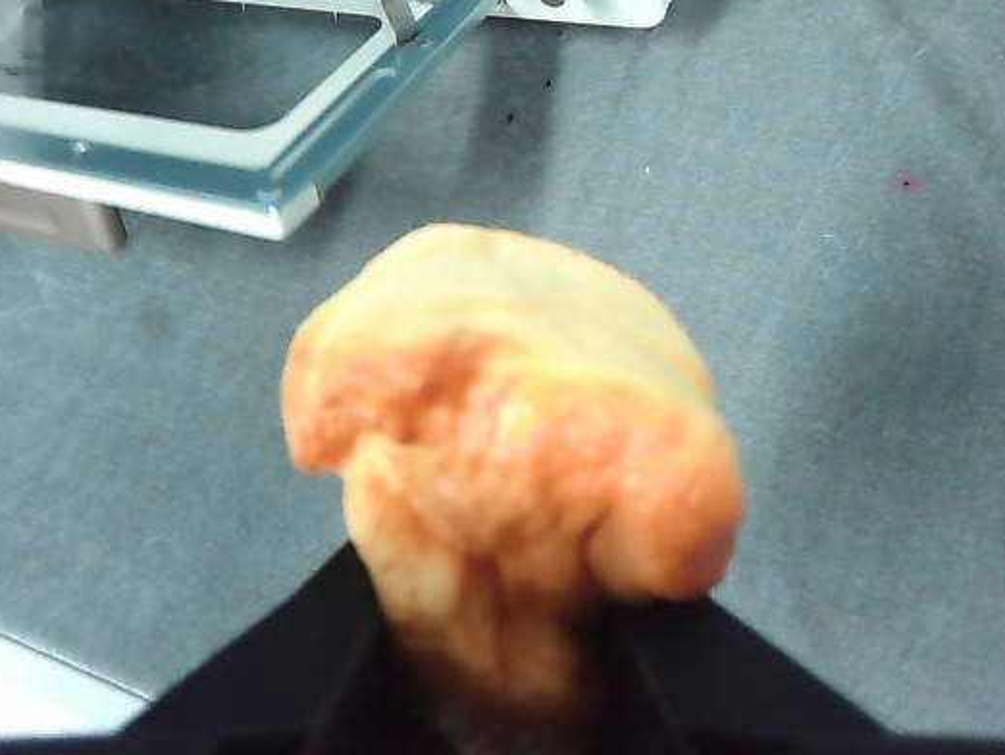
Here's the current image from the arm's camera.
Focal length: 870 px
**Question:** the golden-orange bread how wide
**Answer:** about 0.041 metres

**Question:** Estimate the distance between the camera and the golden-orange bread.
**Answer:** about 0.078 metres

